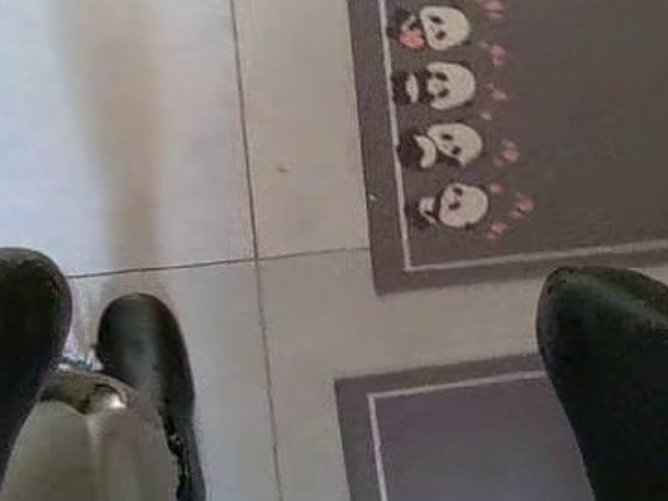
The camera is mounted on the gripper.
**Question:** Would you say the spot at pixel (248, 73) or the spot at pixel (47, 318) is farther from the camera?
**Answer:** the spot at pixel (248, 73)

**Question:** Guess how far the spot at pixel (102, 39) is from the lens.
**Answer:** 61.0 cm

**Question:** What's the camera's distance to the spot at pixel (215, 376)?
**Answer:** 63.2 cm

**Question:** I'd like to know the distance between the spot at pixel (248, 73) and the spot at pixel (169, 34).
**Answer:** 7.5 cm

**Question:** What's the depth to the spot at pixel (378, 244)?
**Answer:** 64.7 cm

**Question:** What's the depth of the spot at pixel (123, 206) in this frame?
**Answer:** 61.5 cm

**Question:** Using depth, how far is the spot at pixel (102, 39) from the spot at pixel (378, 244)?
**Answer:** 29.1 cm

